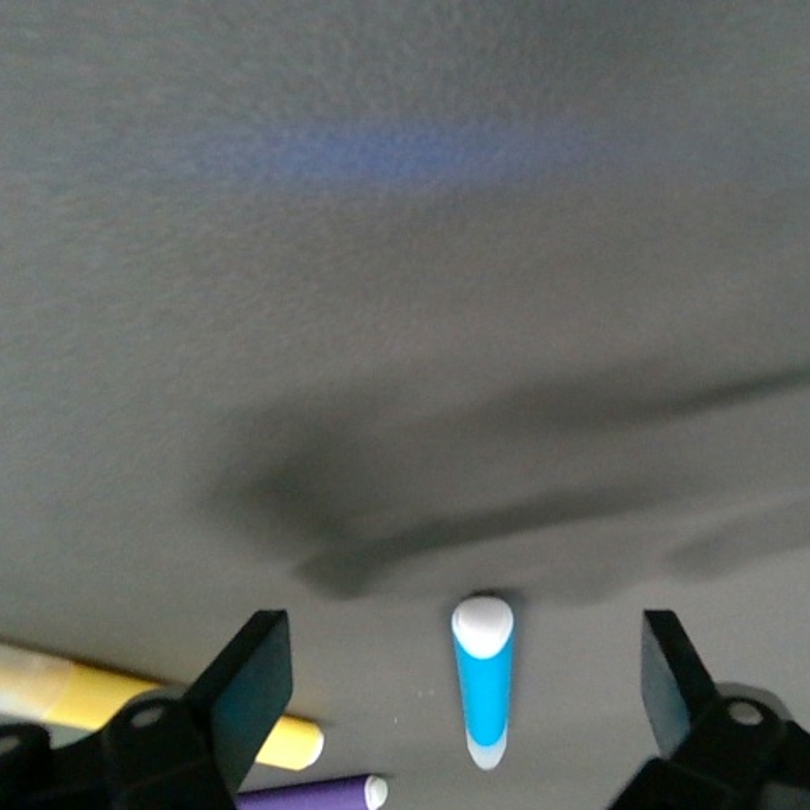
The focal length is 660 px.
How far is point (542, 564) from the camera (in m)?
0.151
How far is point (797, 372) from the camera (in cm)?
10.4
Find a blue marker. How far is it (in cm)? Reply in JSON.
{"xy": [483, 682], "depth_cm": 17.9}
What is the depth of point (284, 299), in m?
0.087
